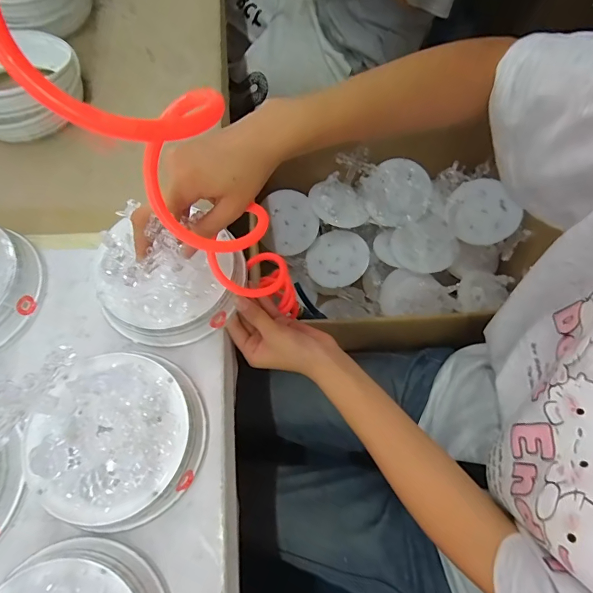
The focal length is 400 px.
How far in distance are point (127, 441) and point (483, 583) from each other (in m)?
0.310

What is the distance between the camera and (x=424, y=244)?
0.763 m

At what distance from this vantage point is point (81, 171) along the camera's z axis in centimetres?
49.0

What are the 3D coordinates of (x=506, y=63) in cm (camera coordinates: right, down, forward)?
(16.2, -17.9, 31.0)

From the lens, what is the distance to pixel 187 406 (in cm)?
35.1

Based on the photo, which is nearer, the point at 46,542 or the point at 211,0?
the point at 46,542

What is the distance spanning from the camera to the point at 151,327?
0.374 m

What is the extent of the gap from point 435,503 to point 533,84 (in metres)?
0.343

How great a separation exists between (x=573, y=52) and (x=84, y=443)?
1.543 ft

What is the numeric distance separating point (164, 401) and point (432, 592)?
1.322 feet

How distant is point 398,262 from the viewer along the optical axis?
31.19 inches

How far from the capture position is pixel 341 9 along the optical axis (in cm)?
70.4

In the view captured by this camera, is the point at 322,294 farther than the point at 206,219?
Yes

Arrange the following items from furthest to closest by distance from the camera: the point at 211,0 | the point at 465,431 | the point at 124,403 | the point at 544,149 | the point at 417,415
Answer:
the point at 211,0, the point at 417,415, the point at 465,431, the point at 124,403, the point at 544,149

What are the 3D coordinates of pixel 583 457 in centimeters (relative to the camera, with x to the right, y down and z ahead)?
(19.5, 10.9, 27.3)

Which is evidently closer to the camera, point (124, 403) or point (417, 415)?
point (124, 403)

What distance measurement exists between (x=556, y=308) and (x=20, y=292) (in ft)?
1.667

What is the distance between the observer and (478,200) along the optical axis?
0.757 meters

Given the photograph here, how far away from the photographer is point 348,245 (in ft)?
2.741

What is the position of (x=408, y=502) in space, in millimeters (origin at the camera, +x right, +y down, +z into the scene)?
(101, 186, 361)

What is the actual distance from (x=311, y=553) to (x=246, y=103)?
2.655ft

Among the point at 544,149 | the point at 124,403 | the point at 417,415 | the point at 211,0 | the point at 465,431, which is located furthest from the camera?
the point at 211,0

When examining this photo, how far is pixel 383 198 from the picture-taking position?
805 mm
